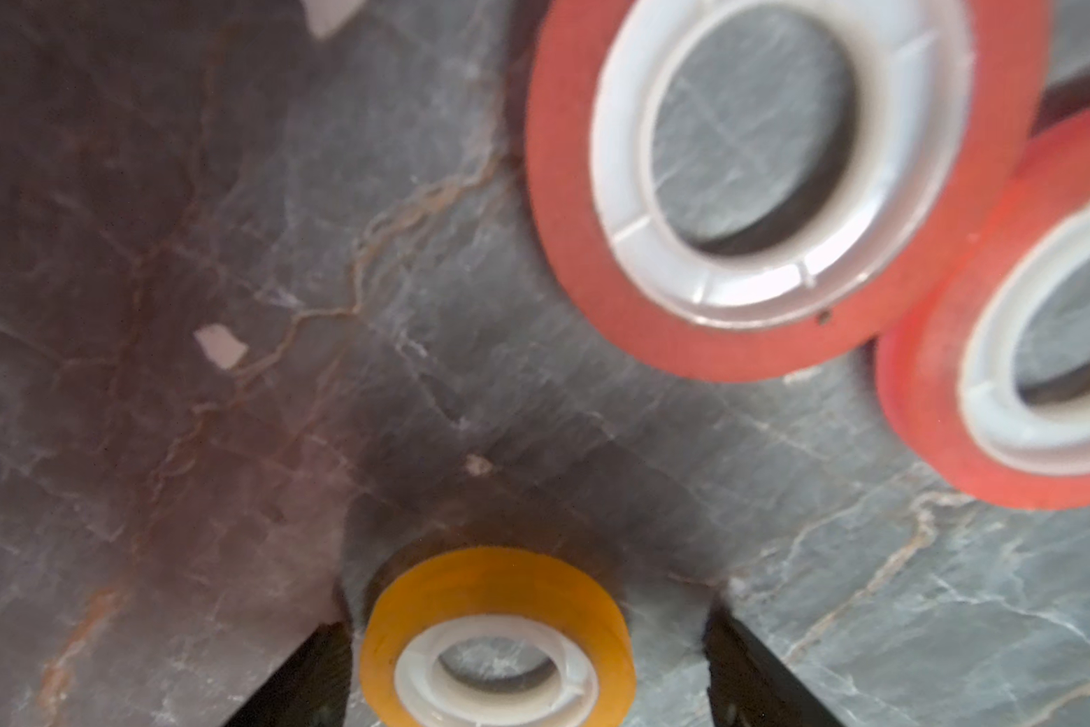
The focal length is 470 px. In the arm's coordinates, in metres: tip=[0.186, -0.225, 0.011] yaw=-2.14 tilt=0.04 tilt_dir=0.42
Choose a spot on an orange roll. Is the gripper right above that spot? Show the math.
Orange roll: at (493, 600)
Spot straight below the gripper: (529, 634)
Error right in the picture: about -0.005 m
Error up in the picture: about 0.018 m
Picture right, in the arm's axes = (cos(yaw), sin(yaw)) = (cos(-2.14), sin(-2.14)) = (-0.539, -0.842)
Picture up, in the arm's axes = (-sin(yaw), cos(yaw)) = (0.842, -0.539)
Move = error right * picture right + error up * picture up = -0.005 * (-0.539, -0.842) + 0.018 * (0.842, -0.539) = (0.018, -0.005) m
New position = tip + move = (0.186, -0.225) + (0.018, -0.005) = (0.204, -0.230) m
Distance to move = sqrt(0.018^2 + (-0.005)^2) = 0.019 m
Lined up (within 0.02 m)? 0.019 < 0.02, so yes
